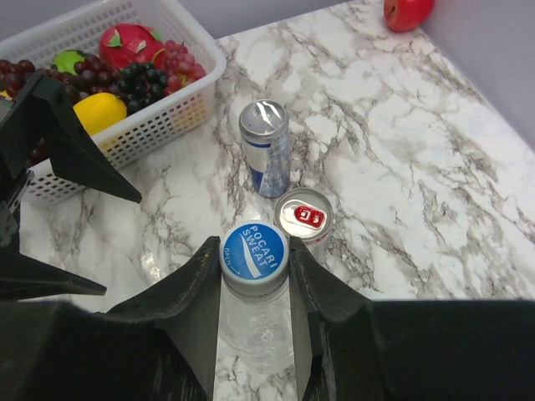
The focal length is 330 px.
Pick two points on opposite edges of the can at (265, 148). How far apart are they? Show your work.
Actual size ≈ 5.0 cm
Endpoints: (244, 149), (289, 147)
Apparent size = √((289 − 244)² + (149 − 147)²) = 45 px
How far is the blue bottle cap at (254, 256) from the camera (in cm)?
13.0
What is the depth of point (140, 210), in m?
0.449
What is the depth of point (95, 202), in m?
0.460
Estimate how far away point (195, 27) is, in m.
0.454
